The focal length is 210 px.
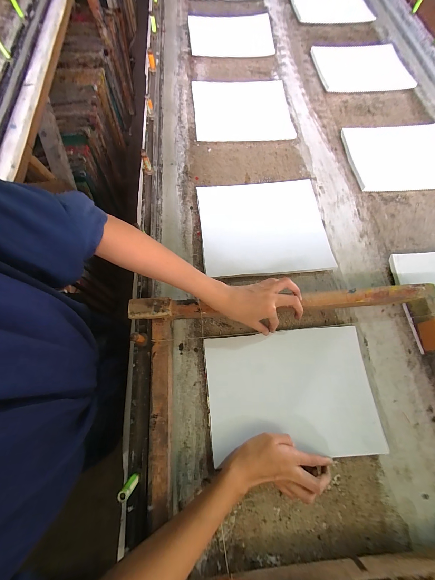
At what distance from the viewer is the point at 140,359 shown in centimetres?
34.6

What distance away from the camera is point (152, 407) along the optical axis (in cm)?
30.5

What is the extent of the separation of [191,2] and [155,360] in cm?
122.8

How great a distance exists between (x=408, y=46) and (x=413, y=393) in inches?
43.96

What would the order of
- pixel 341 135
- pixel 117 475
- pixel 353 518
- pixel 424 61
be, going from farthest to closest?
1. pixel 117 475
2. pixel 424 61
3. pixel 341 135
4. pixel 353 518

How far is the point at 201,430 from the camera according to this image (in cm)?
34.0

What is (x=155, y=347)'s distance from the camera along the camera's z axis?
33.3cm

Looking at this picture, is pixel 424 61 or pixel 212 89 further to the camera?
pixel 424 61

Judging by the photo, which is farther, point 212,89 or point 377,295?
point 212,89

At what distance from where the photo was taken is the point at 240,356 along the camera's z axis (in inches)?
14.57

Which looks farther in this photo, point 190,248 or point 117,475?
point 117,475

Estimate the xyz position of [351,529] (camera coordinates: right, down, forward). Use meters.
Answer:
(0.196, 0.351, 0.306)

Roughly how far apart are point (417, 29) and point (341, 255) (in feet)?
3.156

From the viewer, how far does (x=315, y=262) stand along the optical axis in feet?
1.421

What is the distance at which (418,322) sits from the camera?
0.379 metres

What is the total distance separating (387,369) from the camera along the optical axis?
14.86 inches

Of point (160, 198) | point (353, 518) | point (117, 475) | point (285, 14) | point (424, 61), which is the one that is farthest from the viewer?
point (117, 475)

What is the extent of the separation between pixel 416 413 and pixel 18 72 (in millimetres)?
1211

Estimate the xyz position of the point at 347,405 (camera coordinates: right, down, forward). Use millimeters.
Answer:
(216, 193, 347)

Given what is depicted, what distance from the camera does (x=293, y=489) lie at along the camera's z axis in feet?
0.957

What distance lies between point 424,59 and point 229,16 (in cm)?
66.9

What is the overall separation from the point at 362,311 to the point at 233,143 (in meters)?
0.511

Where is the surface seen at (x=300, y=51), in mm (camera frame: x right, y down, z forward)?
(278, -798, 699)
